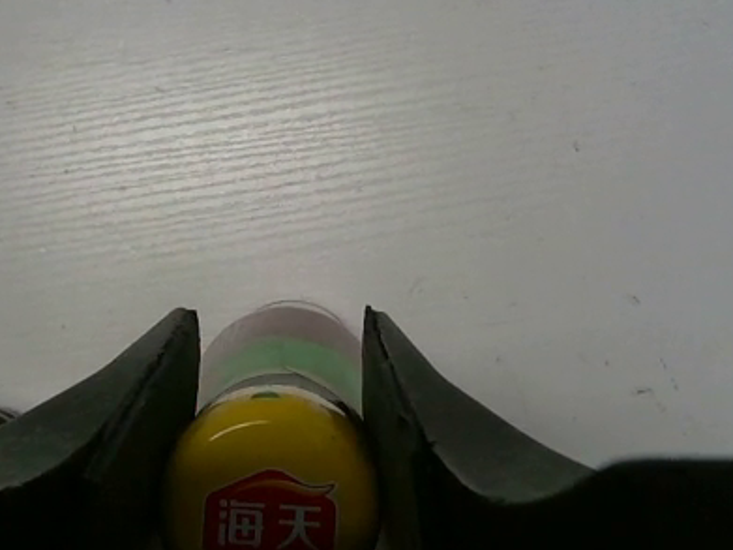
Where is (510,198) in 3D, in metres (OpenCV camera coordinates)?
(0.058, -0.031, 0.301)

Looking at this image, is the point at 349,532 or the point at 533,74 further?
the point at 533,74

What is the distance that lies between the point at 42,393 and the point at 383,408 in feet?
0.727

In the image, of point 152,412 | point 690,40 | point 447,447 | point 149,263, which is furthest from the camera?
point 690,40

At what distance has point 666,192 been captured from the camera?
307 millimetres

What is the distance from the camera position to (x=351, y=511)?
0.334ft

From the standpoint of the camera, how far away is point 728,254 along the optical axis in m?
0.309

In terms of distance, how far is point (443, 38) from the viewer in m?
0.299

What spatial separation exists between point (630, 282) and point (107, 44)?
233 millimetres

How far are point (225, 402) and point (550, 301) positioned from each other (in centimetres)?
21.9

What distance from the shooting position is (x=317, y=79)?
29.5 centimetres

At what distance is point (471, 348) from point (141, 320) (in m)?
0.132

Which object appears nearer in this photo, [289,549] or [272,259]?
[289,549]

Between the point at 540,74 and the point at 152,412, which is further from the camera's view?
the point at 540,74

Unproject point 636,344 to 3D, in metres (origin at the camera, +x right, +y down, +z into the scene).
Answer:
(0.108, 0.028, 0.305)

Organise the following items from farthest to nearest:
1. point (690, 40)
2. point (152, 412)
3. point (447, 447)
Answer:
point (690, 40), point (152, 412), point (447, 447)

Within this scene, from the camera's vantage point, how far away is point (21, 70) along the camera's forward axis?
0.931 ft

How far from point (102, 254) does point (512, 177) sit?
0.551 ft

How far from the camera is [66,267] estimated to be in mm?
285

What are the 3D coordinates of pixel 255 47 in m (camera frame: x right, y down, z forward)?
(-0.045, -0.092, 0.292)

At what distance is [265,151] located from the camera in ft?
0.959

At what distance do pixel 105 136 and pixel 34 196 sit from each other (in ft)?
0.122

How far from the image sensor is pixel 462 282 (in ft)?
0.982
